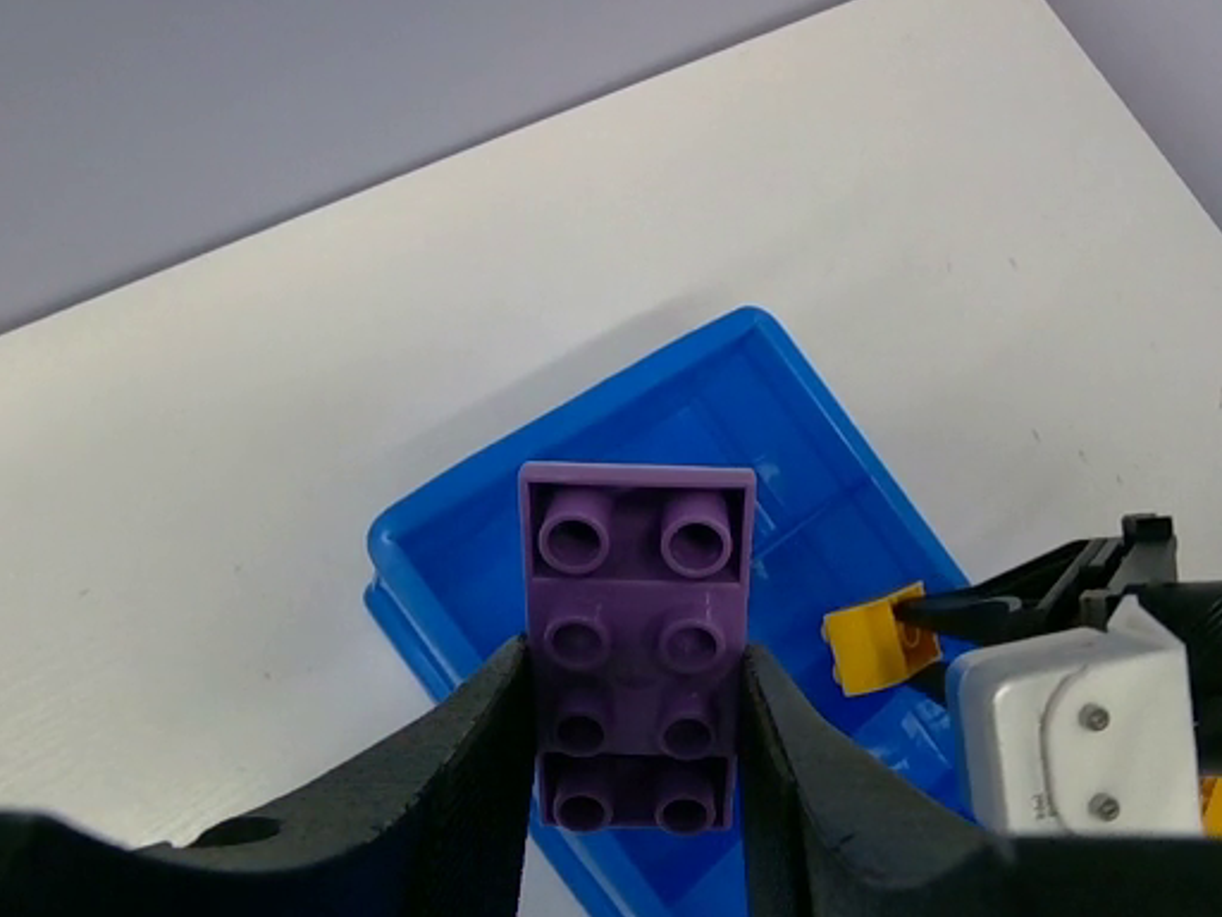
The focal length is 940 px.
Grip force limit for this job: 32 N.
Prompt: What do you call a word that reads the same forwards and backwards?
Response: A word that reads the same in both directions is called a palindrome.

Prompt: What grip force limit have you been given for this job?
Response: 32 N

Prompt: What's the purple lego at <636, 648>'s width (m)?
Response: 0.031m

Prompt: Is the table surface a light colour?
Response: Yes, it is whitish

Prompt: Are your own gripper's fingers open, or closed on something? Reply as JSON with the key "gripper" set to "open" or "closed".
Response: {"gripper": "closed"}

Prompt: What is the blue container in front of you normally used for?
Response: Holding or storing small items

